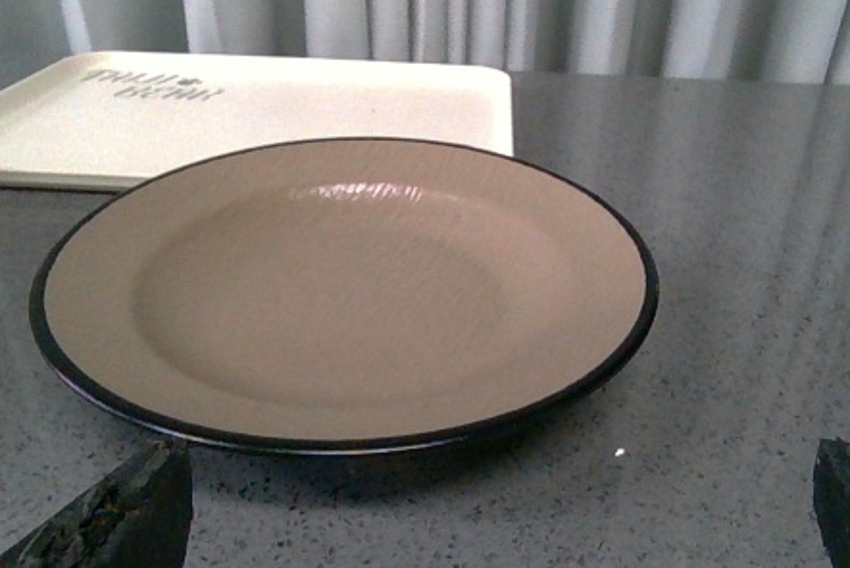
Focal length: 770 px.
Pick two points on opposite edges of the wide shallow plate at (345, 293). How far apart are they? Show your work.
True span ≈ 21.3 cm
Edges: (31, 296), (656, 296)
Apparent span = 656 - 31 = 625 px
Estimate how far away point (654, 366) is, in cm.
31.4
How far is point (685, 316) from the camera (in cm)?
34.9
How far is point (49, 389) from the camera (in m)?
0.295
